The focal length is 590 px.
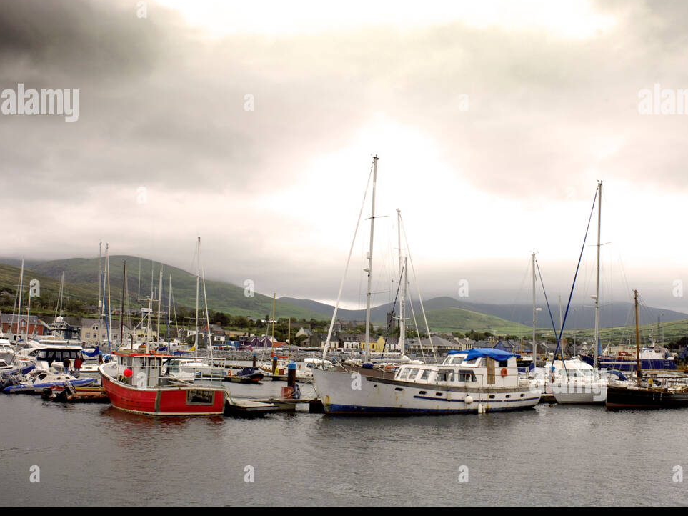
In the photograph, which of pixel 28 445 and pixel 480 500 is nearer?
pixel 480 500

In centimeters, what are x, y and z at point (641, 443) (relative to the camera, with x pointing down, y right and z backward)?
(1316, 2110, -4224)

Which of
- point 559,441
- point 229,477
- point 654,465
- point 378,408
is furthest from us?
point 378,408

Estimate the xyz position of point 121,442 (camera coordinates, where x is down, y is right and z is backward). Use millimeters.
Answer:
(11387, -13740, -37629)

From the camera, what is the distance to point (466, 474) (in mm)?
30979

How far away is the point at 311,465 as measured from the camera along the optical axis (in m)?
32.4

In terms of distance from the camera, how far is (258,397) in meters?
66.9

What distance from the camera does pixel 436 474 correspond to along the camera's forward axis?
101ft

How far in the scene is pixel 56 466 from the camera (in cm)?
3099

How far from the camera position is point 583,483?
98.3 feet

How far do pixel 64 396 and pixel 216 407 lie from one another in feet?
64.2

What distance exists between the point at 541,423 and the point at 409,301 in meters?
30.9

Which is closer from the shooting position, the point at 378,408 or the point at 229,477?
the point at 229,477

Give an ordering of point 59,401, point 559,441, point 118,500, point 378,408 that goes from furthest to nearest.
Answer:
point 59,401 > point 378,408 > point 559,441 > point 118,500

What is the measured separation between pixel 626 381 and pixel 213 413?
48.0m

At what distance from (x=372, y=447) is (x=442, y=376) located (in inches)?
713

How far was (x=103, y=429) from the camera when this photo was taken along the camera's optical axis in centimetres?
4213

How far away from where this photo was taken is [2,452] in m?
34.3

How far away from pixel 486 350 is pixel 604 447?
1837 centimetres

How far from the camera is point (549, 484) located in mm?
29597

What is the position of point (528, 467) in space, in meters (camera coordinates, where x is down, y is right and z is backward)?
(11.67, 10.31, -33.47)

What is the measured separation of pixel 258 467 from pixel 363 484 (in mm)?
6100

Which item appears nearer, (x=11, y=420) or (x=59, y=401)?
(x=11, y=420)
